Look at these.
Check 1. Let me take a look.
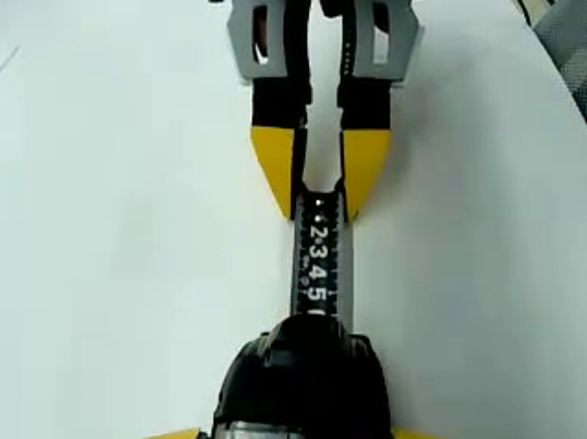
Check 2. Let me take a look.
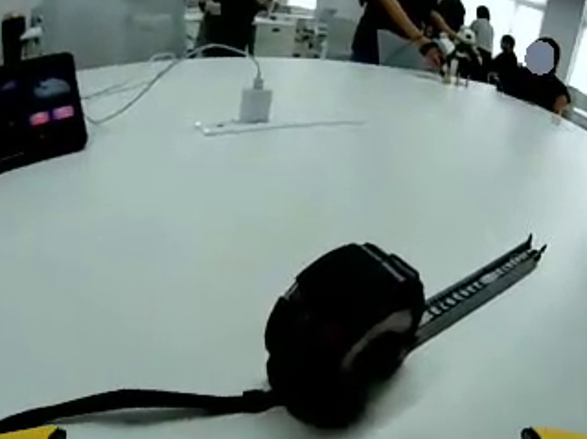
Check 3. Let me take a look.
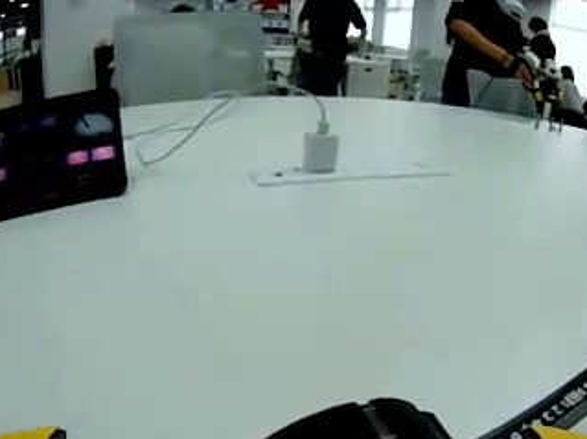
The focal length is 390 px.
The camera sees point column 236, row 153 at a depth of 60.5cm.
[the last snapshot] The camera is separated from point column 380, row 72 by 397.3cm.
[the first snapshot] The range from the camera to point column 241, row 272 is 19.6cm.
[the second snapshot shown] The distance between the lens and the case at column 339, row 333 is 16.0cm.
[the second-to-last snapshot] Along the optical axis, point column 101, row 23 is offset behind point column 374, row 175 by 42.6cm.
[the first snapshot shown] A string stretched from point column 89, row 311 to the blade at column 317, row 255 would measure 12.9cm.
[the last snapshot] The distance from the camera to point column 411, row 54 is 513.8cm.
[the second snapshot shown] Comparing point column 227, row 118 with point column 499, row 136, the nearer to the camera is point column 227, row 118.
